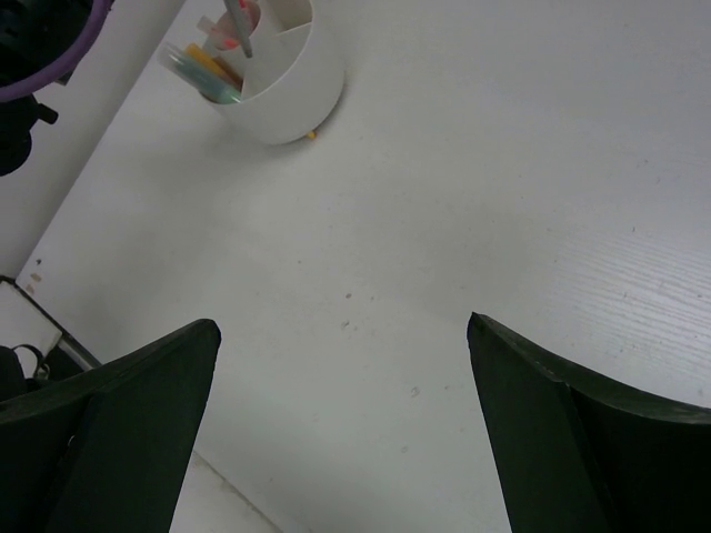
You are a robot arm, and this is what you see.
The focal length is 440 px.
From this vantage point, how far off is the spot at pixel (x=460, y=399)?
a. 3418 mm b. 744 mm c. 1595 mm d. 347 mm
d. 347 mm
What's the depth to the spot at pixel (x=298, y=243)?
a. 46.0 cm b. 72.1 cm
a. 46.0 cm
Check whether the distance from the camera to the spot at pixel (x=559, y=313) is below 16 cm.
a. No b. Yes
a. No
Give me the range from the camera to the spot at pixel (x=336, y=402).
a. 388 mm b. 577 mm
a. 388 mm
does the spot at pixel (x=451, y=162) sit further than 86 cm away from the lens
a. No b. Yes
a. No
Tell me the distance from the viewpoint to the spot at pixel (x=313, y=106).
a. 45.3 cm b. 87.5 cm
a. 45.3 cm
